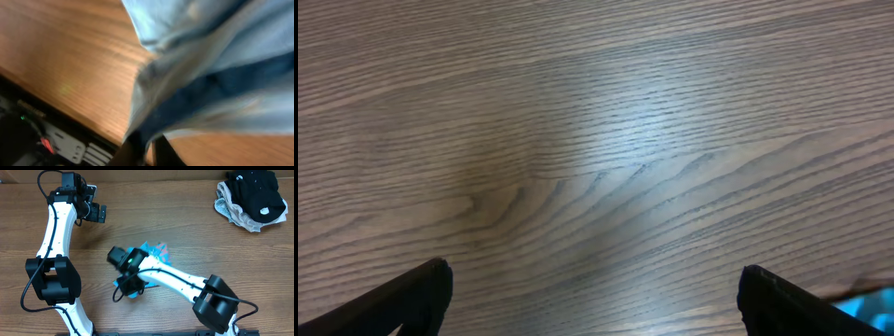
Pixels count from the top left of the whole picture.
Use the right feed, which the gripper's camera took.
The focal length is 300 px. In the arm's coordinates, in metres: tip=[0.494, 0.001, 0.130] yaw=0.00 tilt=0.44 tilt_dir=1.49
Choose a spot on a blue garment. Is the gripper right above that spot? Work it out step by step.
Blue garment: at (868, 304)
Where the gripper would land: (588, 210)
Gap right in the picture: about 0.224 m
Gap up in the picture: about -0.073 m
Picture right, in the arm's axes = (cos(yaw), sin(yaw)) = (cos(0.00), sin(0.00)) = (1.000, 0.000)
Picture up, in the arm's axes = (-sin(yaw), cos(yaw)) = (0.000, 1.000)
Move = gap right * picture right + gap up * picture up = 0.224 * (1.000, 0.000) + (-0.073) * (0.000, 1.000) = (0.224, -0.073) m
Goal = tip + move = (0.494, 0.001) + (0.224, -0.073) = (0.718, -0.072) m
Length of the move = sqrt(0.224^2 + (-0.073)^2) = 0.236 m
Lined up (within 0.02 m)? 0.236 >= 0.02, so no
